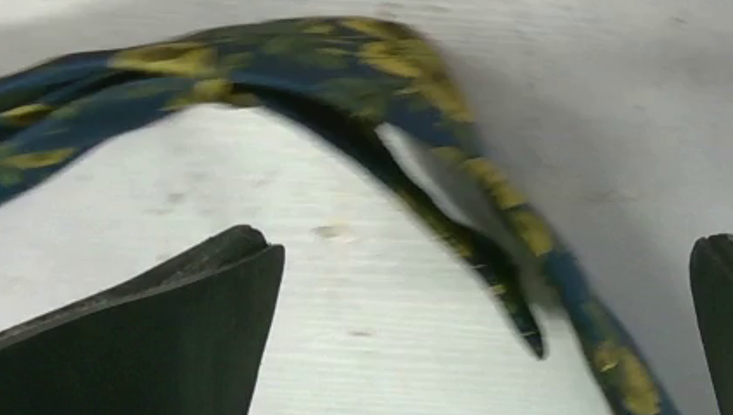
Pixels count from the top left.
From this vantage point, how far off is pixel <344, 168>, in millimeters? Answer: 257
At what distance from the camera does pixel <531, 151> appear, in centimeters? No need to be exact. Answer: 24
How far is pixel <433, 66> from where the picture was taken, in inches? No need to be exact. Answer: 9
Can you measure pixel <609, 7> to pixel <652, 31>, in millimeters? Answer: 15
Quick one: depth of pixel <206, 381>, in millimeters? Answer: 119
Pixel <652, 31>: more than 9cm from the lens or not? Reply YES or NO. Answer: YES
